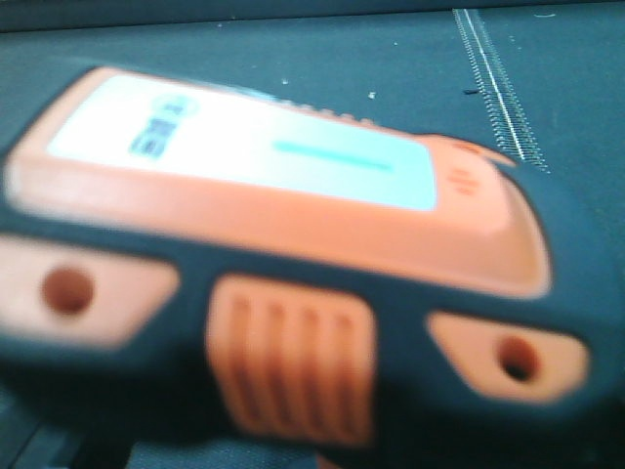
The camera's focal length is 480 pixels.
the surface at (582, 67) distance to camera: 18.4 inches
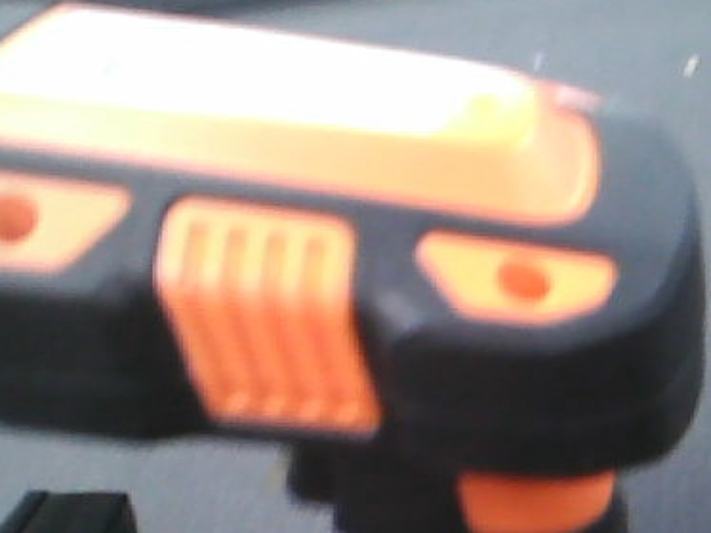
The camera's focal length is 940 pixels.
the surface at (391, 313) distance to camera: 4.3 inches
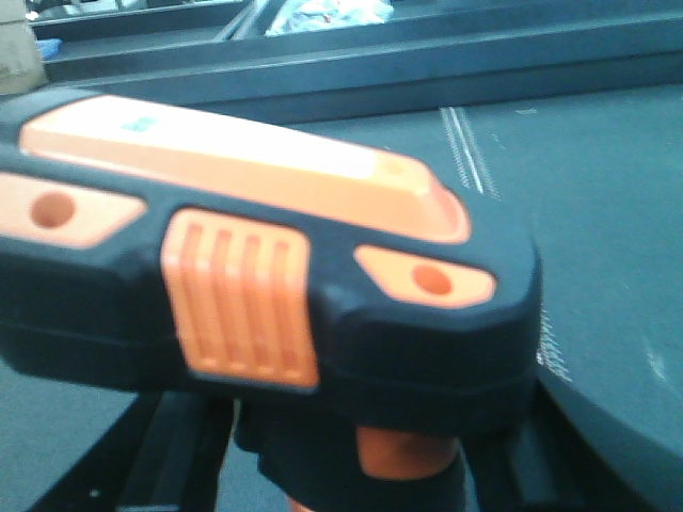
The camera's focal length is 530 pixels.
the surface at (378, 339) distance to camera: 2.7 inches
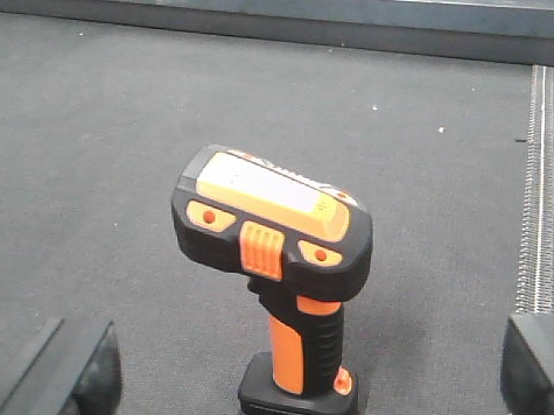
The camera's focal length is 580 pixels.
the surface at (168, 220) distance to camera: 22.5 inches
